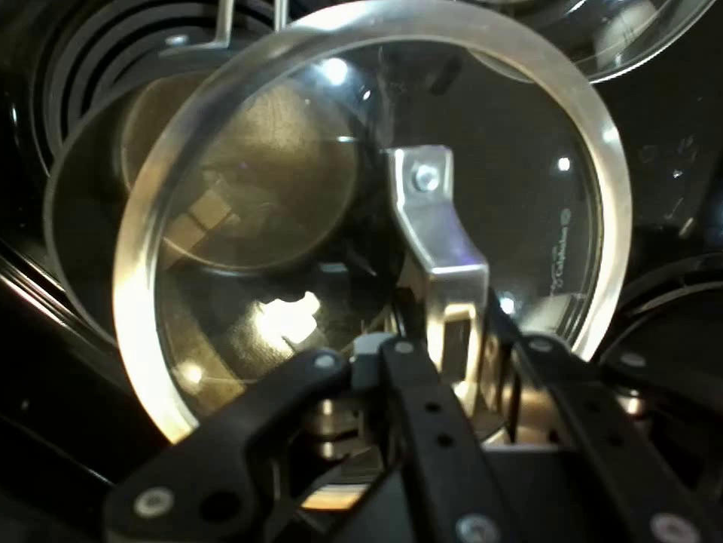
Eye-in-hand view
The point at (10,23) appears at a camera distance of 311 millimeters.
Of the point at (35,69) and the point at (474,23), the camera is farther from the point at (35,69).
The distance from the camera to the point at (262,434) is 97 millimeters.
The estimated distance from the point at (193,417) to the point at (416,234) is 91 millimeters.
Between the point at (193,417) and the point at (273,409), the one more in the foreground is the point at (273,409).
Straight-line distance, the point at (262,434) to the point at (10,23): 331 millimeters.
